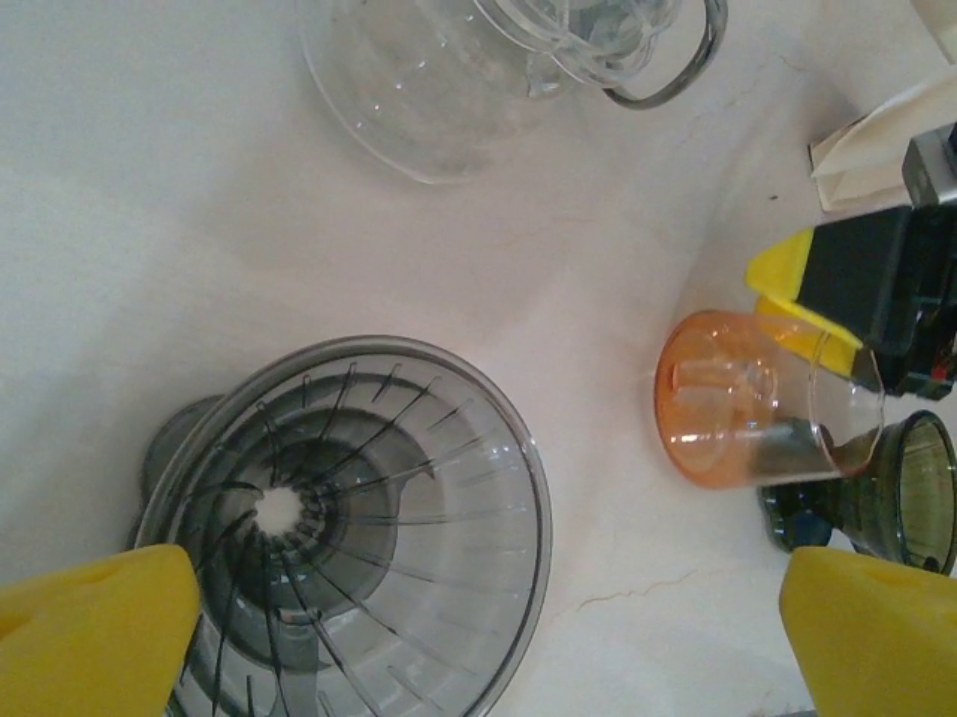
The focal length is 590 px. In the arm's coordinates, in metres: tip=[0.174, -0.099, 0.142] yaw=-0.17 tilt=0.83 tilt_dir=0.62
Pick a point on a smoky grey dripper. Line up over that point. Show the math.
Smoky grey dripper: pixel (344, 523)
Where the gripper would land: (259, 499)
Error right in the image ≈ 0.027 m
Error up in the image ≈ -0.010 m
Image right, in the arm's axes = (cos(yaw), sin(yaw)) = (cos(-0.17), sin(-0.17)) = (0.986, -0.169)
Image up, in the arm's axes = (-sin(yaw), cos(yaw)) = (0.169, 0.986)
Move = error right · image right + error up · image up = 0.027 · (0.986, -0.169) + (-0.010) · (0.169, 0.986) = (0.025, -0.014) m
New position = tip + move = (0.174, -0.099) + (0.025, -0.014) = (0.199, -0.113) m
Length of the move = √(0.025² + (-0.014)²) = 0.029 m
Lined up to begin with (within 0.02 m)? 0.029 ≥ 0.02, so no
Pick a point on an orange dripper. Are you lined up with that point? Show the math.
Orange dripper: pixel (740, 418)
Where the gripper would land: (259, 499)
Error right in the image ≈ 0.233 m
Error up in the image ≈ 0.024 m
Image right, in the arm's axes = (cos(yaw), sin(yaw)) = (cos(-0.17), sin(-0.17)) = (0.986, -0.169)
Image up, in the arm's axes = (-sin(yaw), cos(yaw)) = (0.169, 0.986)
Move = error right · image right + error up · image up = 0.233 · (0.986, -0.169) + 0.024 · (0.169, 0.986) = (0.234, -0.016) m
New position = tip + move = (0.174, -0.099) + (0.234, -0.016) = (0.408, -0.115) m
Length of the move = √(0.234² + (-0.016)²) = 0.235 m
Lined up (within 0.02 m)? 0.235 ≥ 0.02, so no
